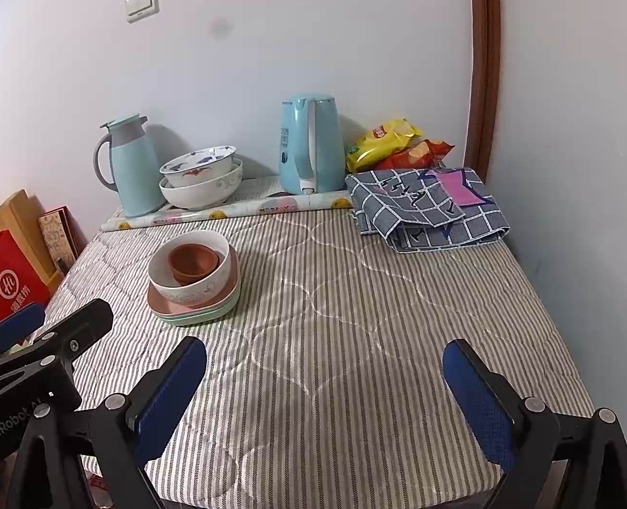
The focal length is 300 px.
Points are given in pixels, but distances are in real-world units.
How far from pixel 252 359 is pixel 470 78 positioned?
0.779 m

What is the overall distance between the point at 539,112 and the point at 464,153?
0.979 feet

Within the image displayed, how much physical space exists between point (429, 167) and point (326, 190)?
0.712 ft

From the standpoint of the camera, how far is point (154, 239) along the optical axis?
559 mm

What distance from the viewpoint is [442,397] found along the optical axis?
275 millimetres

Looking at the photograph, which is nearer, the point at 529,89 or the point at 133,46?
the point at 529,89

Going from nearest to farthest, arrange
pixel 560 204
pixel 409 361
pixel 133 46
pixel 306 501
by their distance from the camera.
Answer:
pixel 306 501, pixel 409 361, pixel 560 204, pixel 133 46

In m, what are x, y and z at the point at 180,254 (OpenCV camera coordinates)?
(-0.191, 0.000, 0.398)

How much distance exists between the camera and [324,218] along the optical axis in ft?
1.828

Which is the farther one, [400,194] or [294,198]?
[294,198]

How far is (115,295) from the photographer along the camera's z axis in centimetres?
44.0

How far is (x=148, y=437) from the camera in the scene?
0.213ft

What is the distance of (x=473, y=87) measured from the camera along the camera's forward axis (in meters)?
0.582

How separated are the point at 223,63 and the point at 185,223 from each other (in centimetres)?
38.0

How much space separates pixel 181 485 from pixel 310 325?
254 mm

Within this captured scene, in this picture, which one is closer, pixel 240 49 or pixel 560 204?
pixel 560 204

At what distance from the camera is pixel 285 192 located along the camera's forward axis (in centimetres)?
65.3

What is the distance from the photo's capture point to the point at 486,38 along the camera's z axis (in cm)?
47.3

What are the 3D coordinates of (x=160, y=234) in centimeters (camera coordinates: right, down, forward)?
(-32.5, -4.4, 57.2)

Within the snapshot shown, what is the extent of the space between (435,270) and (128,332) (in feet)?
1.584

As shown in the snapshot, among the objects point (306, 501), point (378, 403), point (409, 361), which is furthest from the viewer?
point (409, 361)

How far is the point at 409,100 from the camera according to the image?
629 millimetres

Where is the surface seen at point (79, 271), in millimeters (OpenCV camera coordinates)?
(-515, 35, 503)
